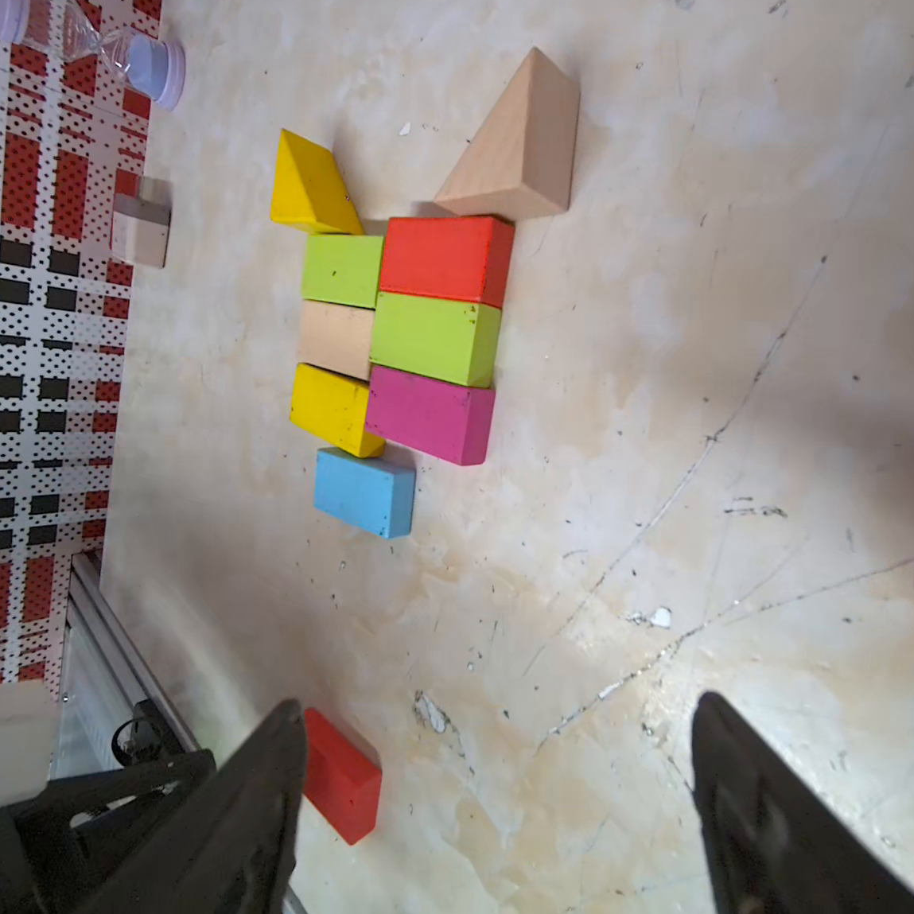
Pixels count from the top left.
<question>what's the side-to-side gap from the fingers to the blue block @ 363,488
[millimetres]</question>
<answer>58 left</answer>
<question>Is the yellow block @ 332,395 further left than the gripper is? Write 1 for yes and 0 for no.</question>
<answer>1</answer>
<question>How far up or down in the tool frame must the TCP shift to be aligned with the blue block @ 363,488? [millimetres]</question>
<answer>43 down</answer>
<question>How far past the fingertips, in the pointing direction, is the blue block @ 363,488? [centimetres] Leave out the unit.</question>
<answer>14.6</answer>
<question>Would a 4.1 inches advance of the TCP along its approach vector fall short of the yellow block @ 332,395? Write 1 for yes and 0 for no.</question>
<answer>1</answer>
